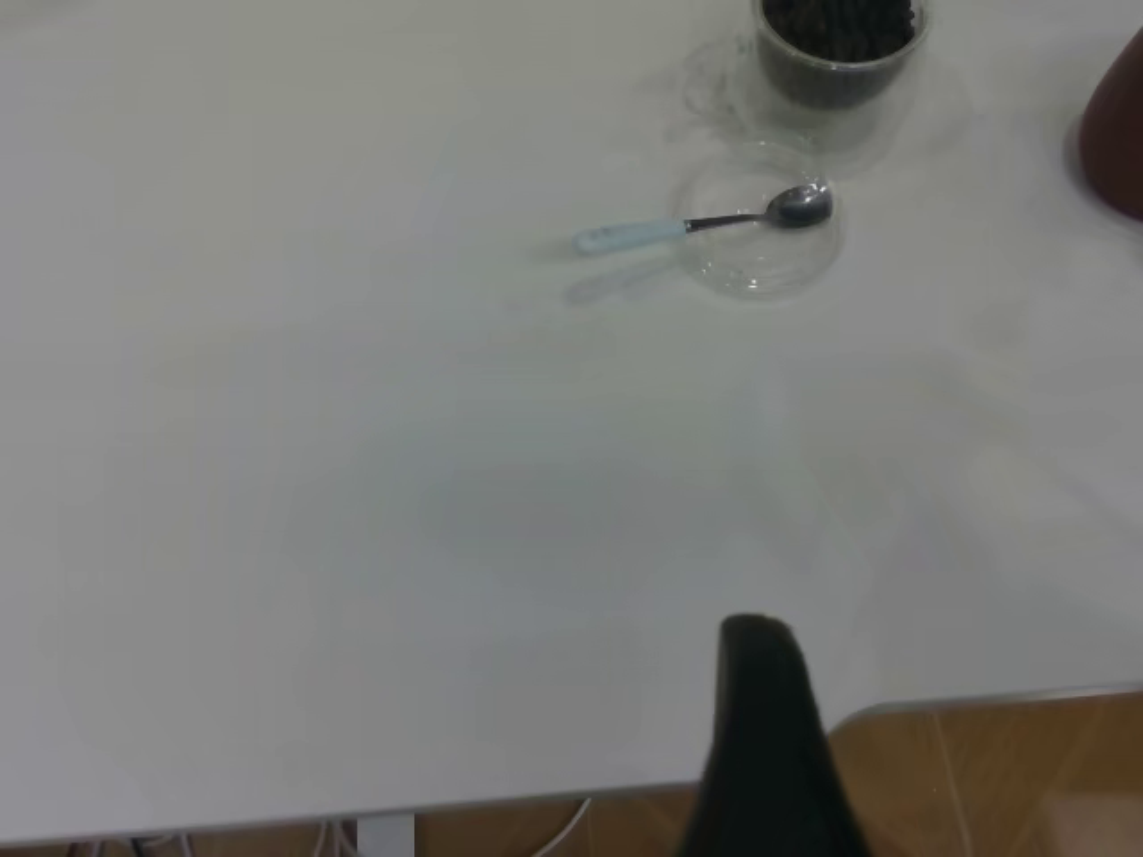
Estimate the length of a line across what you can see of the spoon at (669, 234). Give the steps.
Physical span: about 13.0 cm
Edge pixels: (580, 253), (832, 200)
Span in the image = sqrt((832 - 580)^2 + (253 - 200)^2) = 258 px
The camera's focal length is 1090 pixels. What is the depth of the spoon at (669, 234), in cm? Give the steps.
Distance from the camera = focal length * physical span / span in the image = 1090 * 13.0 / 258 = 54.9 cm
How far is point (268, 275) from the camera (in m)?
0.55
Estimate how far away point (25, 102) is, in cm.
59.6
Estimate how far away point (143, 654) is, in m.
0.47
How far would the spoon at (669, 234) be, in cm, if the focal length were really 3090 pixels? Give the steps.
Distance from the camera = focal length * physical span / span in the image = 3090 * 13.0 / 258 = 155.7 cm
